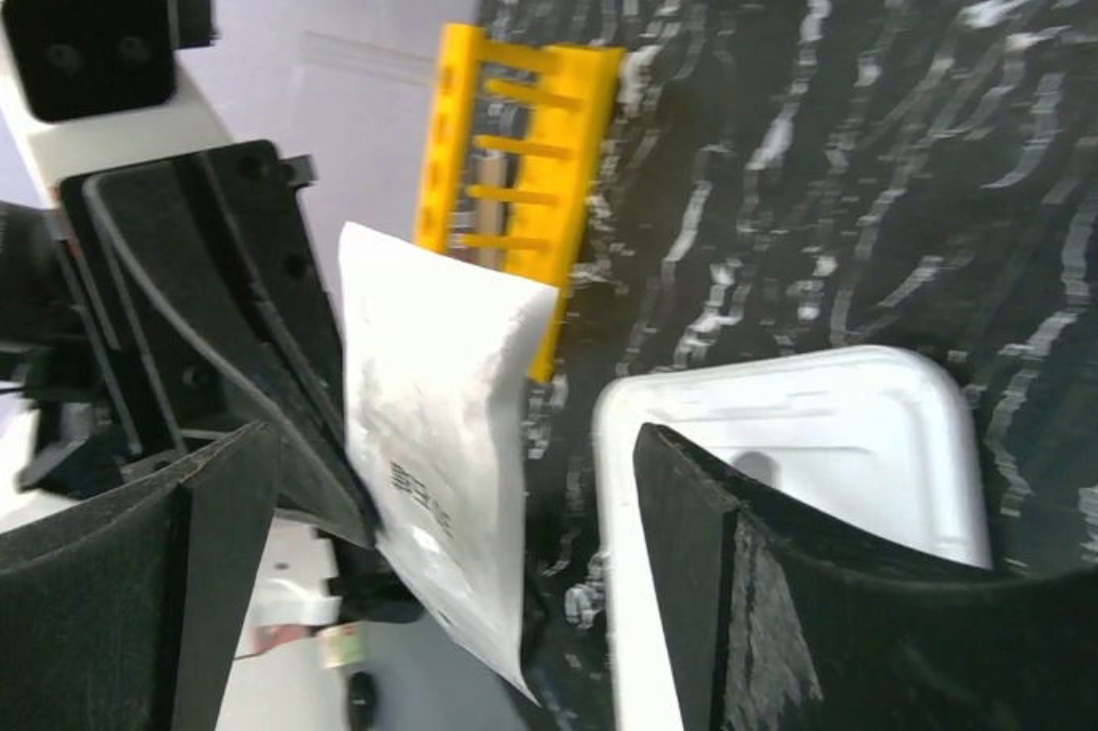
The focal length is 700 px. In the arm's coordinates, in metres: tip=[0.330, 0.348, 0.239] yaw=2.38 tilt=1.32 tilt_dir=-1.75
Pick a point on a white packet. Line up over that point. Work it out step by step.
White packet: pixel (444, 395)
Spot straight below the gripper: (454, 436)
Gap right in the image ~ 0.014 m
Gap up in the image ~ 0.009 m
Image right, in the arm's axes = (cos(yaw), sin(yaw)) = (cos(2.38), sin(2.38)) = (-0.724, 0.690)
Image up, in the arm's axes = (-sin(yaw), cos(yaw)) = (-0.690, -0.724)
Move = gap right * image right + gap up * image up = 0.014 * (-0.724, 0.690) + 0.009 * (-0.690, -0.724) = (-0.016, 0.003) m
Goal = tip + move = (0.330, 0.348) + (-0.016, 0.003) = (0.314, 0.351) m
Distance to move = sqrt((-0.016)**2 + 0.003**2) = 0.016 m
Lined up before the move (within 0.02 m)? 0.016 < 0.02, so yes
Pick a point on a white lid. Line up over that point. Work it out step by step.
White lid: pixel (804, 443)
Spot straight below the gripper: (454, 436)
Gap right in the image ~ -0.086 m (measured parallel to the ground, though from here the point appears right of the landing spot)
Gap up in the image ~ -0.013 m
Image right, in the arm's axes = (cos(yaw), sin(yaw)) = (cos(2.38), sin(2.38)) = (-0.724, 0.690)
Image up, in the arm's axes = (-sin(yaw), cos(yaw)) = (-0.690, -0.724)
Move = gap right * image right + gap up * image up = -0.086 * (-0.724, 0.690) + (-0.013) * (-0.690, -0.724) = (0.071, -0.050) m
Goal = tip + move = (0.330, 0.348) + (0.071, -0.050) = (0.401, 0.298) m
Distance to move = sqrt(0.071**2 + (-0.050)**2) = 0.087 m
Lined up before the move (within 0.02 m)? 0.087 >= 0.02, so no
